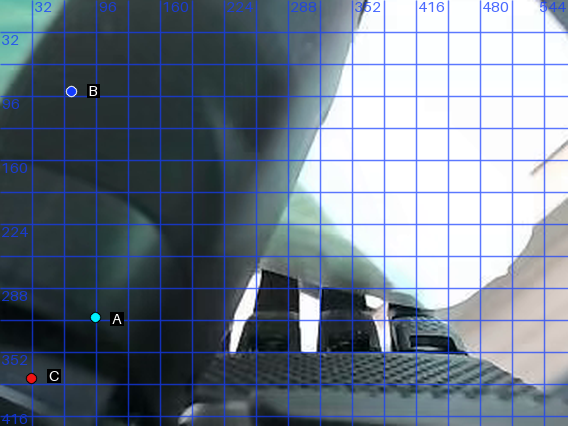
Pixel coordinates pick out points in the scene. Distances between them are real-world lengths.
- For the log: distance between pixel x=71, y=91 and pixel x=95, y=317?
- Around 0.023 m.
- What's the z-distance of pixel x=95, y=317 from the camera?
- Around 0.049 m.
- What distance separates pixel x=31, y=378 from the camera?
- Around 0.049 m.
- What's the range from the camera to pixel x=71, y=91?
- Around 0.054 m.
